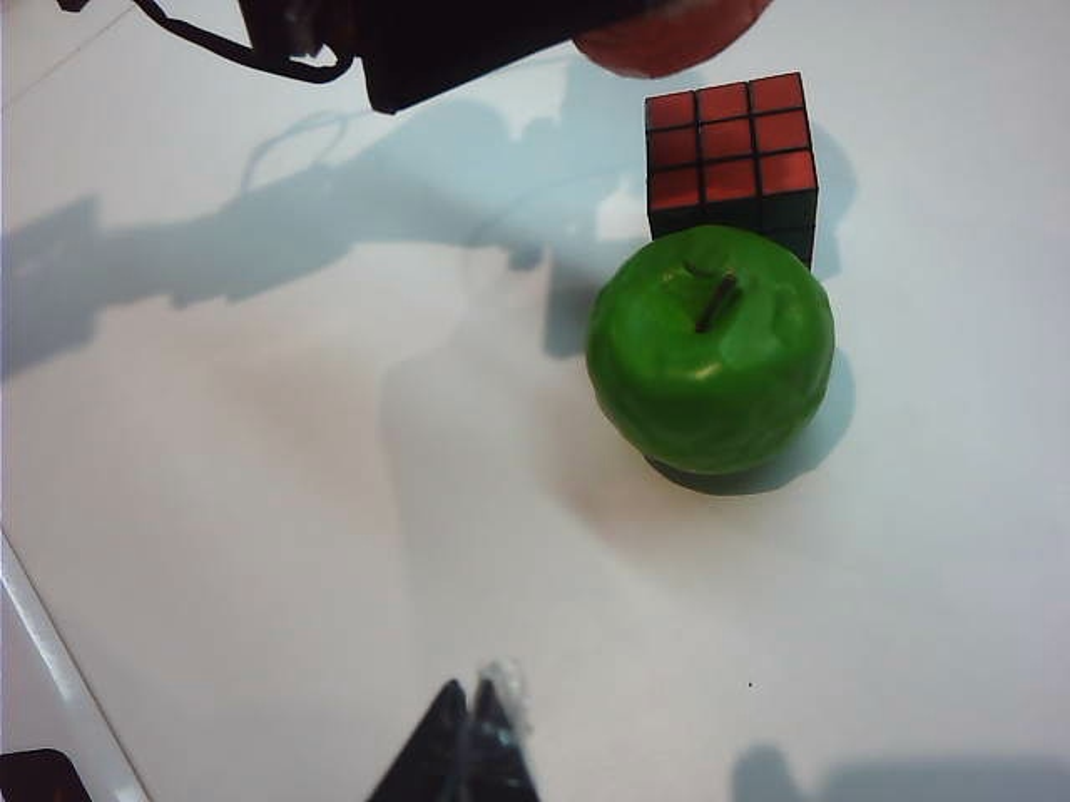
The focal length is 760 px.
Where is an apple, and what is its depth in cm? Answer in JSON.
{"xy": [711, 341], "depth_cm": 22.5}
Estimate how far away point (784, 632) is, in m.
0.247
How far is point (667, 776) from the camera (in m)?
0.237
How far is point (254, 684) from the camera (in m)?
0.286
